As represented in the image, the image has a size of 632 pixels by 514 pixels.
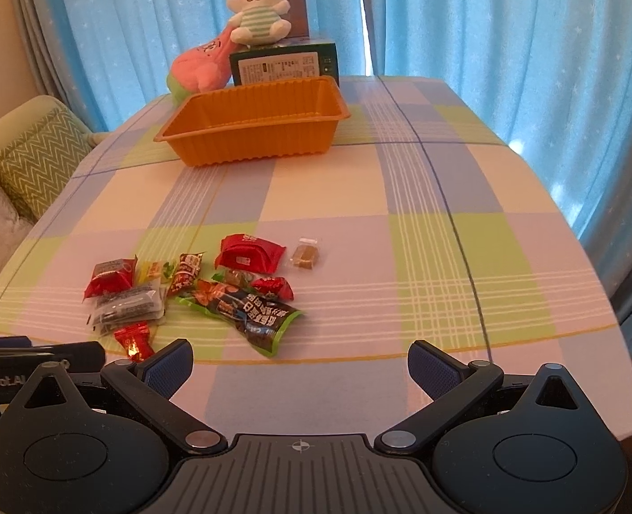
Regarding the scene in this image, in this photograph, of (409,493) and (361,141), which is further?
(361,141)

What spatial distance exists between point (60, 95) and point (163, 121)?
1.091 m

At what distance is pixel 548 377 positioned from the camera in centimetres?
6.9

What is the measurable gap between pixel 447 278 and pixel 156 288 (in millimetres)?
269

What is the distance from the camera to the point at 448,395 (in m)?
0.071

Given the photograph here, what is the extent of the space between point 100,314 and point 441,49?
92.0cm

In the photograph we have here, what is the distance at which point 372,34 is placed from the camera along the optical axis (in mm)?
695

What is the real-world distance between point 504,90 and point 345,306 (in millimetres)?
805

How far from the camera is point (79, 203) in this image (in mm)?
440

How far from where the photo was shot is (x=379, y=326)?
0.865ft

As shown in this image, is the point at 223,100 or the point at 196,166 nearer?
the point at 196,166

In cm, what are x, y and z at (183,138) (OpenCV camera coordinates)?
(-17.8, -16.1, 40.7)

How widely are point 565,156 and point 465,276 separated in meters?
0.801

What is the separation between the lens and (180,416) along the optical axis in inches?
2.43

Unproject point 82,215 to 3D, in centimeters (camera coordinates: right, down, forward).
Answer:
(-35.2, -6.4, 41.4)

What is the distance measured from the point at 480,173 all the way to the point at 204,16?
90.0 centimetres

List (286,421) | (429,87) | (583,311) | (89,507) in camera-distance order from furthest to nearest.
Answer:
(429,87), (583,311), (286,421), (89,507)

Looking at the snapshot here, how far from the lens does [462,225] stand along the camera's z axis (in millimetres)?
341

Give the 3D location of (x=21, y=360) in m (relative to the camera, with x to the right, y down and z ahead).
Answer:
(-0.135, 0.048, 0.103)

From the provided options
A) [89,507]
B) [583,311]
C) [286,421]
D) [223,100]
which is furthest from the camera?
[223,100]

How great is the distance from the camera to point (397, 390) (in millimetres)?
223

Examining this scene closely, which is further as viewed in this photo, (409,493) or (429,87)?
(429,87)

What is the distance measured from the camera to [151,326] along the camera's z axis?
0.903 ft
